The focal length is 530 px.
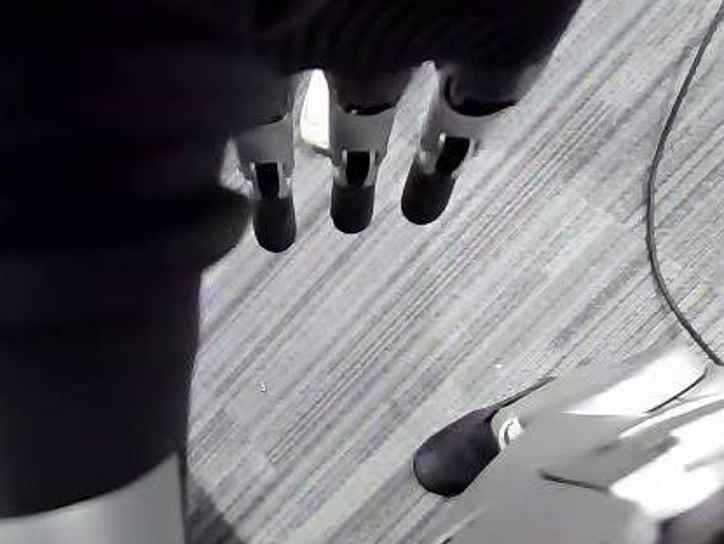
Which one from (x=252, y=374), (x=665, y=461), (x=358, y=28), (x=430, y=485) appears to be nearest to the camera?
(x=358, y=28)

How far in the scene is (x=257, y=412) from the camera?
642 mm

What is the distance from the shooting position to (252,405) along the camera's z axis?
64.6 cm

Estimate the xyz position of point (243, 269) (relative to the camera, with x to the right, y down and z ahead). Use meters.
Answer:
(-0.162, -0.005, 0.709)

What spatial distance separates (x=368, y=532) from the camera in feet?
1.87

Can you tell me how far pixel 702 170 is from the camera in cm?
61.5

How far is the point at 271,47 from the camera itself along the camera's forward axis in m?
0.07

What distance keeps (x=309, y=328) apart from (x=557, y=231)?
0.30m

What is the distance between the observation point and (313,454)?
61.1cm

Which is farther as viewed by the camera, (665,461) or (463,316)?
(463,316)

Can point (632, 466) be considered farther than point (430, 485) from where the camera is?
No

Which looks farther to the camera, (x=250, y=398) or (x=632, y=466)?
(x=250, y=398)

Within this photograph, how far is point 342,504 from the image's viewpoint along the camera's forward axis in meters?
0.58

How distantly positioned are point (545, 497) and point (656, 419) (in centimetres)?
6.3

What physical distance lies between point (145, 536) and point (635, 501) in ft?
0.49

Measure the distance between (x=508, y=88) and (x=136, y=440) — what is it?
9.3 centimetres

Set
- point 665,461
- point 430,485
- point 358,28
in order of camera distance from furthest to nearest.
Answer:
1. point 430,485
2. point 665,461
3. point 358,28

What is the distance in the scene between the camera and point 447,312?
62.9cm

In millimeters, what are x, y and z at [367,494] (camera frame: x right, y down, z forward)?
(7, 254, 584)

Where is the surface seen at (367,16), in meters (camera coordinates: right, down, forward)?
(0.000, -0.033, 0.075)

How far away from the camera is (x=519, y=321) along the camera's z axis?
610 mm

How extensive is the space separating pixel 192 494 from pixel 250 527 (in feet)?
0.30

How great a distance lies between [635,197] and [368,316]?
1.002ft
